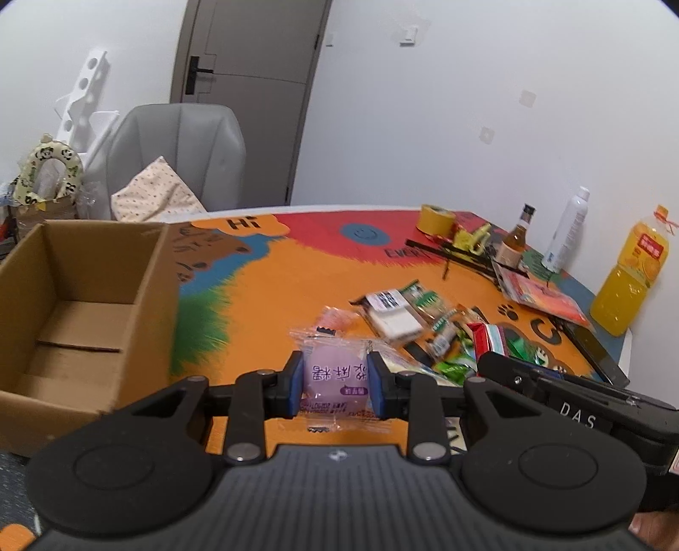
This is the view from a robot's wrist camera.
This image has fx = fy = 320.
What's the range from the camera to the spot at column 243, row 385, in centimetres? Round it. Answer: That's 9 centimetres.
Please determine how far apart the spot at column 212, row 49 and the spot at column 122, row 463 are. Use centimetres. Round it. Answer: About 199 centimetres.
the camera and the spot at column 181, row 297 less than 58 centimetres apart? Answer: yes
